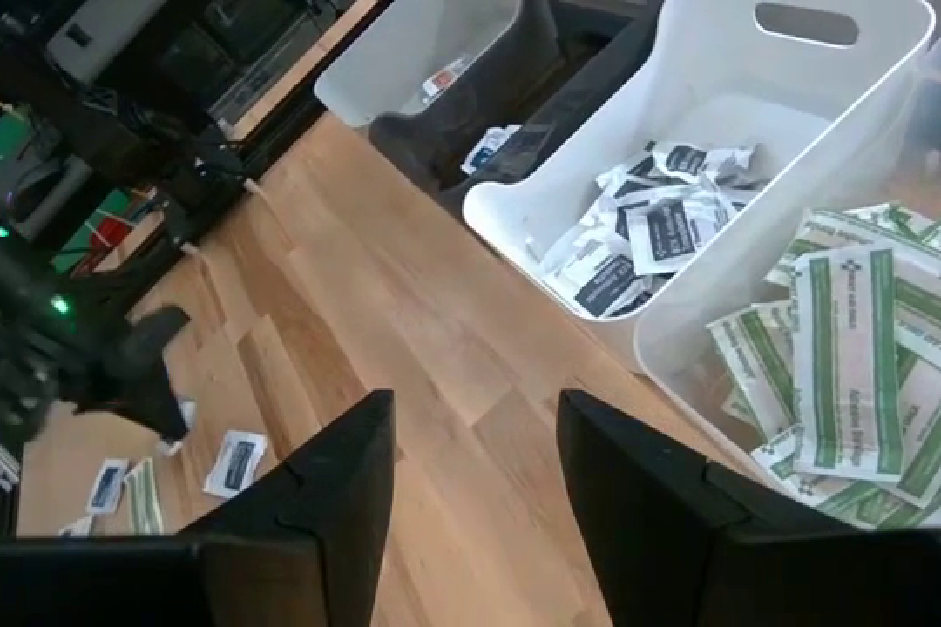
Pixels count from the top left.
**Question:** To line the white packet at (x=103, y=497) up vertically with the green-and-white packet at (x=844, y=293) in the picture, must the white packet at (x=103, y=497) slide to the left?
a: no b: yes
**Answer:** a

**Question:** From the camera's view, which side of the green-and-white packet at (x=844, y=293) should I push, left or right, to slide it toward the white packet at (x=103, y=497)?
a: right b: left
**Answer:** a

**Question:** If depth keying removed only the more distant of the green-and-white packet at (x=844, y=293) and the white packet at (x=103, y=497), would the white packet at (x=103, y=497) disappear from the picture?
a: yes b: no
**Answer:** a

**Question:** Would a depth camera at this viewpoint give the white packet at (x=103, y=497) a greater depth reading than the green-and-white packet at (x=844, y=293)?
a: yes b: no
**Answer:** a

